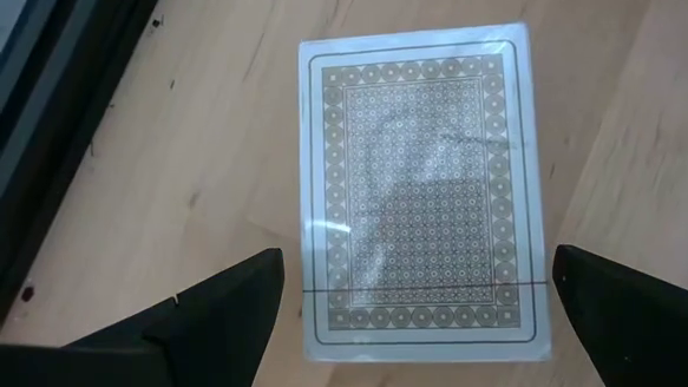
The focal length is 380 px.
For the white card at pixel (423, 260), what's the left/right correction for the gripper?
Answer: right 0.001 m
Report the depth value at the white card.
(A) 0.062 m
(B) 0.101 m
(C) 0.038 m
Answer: (B) 0.101 m
